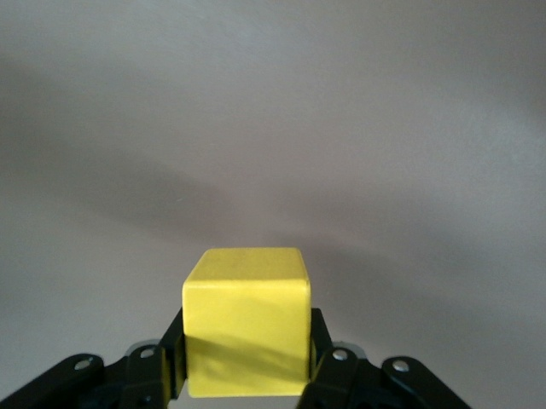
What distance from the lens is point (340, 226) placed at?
0.286 metres

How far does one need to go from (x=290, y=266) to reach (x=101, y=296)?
26.2cm

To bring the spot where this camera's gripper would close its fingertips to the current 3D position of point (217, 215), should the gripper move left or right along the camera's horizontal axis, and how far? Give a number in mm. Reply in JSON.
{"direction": "left", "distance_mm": 41}

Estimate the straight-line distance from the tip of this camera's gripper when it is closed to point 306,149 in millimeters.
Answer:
155

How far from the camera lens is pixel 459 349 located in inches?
12.10

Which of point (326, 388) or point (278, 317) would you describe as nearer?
point (326, 388)

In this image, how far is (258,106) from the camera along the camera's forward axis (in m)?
0.266

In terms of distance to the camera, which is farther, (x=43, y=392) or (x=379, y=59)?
(x=379, y=59)

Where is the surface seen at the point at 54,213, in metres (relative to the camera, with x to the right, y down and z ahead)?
(-0.210, 0.007, 0.311)

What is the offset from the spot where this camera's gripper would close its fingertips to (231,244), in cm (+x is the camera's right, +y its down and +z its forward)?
(-2.9, -2.4, 13.7)

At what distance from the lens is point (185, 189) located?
0.291 meters

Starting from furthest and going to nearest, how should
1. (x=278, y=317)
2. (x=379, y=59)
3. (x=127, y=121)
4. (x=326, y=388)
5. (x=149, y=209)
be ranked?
(x=149, y=209), (x=127, y=121), (x=379, y=59), (x=278, y=317), (x=326, y=388)

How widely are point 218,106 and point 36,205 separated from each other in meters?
0.203

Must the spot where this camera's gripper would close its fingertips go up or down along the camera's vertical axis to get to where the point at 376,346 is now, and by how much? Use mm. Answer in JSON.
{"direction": "down", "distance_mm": 75}

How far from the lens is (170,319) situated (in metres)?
0.331

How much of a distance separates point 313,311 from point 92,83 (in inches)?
10.20

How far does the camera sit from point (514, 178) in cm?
26.1

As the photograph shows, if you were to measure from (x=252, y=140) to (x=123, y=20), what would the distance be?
13.8cm

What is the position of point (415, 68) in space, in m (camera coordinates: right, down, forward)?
(0.105, -0.104, 0.247)

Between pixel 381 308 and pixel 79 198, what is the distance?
0.977ft

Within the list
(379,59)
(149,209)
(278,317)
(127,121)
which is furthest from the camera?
(149,209)

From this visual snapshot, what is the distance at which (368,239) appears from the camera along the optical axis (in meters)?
0.287

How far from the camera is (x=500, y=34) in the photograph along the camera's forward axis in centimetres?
23.5

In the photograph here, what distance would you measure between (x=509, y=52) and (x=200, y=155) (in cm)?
24.7

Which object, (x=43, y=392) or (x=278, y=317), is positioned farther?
(x=278, y=317)

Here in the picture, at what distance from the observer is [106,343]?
0.347 metres

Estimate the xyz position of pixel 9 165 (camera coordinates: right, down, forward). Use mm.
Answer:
(-245, -37, 302)
